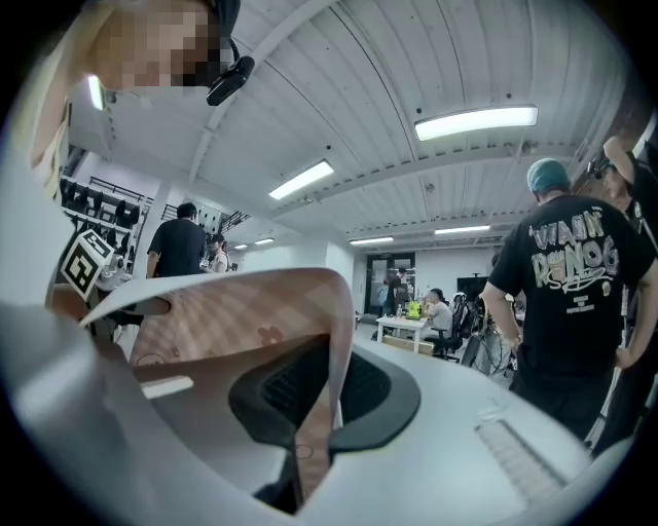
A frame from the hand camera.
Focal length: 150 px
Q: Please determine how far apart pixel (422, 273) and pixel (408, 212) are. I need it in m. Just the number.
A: 2.18
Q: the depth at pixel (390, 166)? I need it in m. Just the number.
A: 1.96
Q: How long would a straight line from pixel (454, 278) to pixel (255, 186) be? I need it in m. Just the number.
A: 5.48
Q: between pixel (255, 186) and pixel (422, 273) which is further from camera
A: pixel (422, 273)
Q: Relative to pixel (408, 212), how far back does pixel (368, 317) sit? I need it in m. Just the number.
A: 1.86
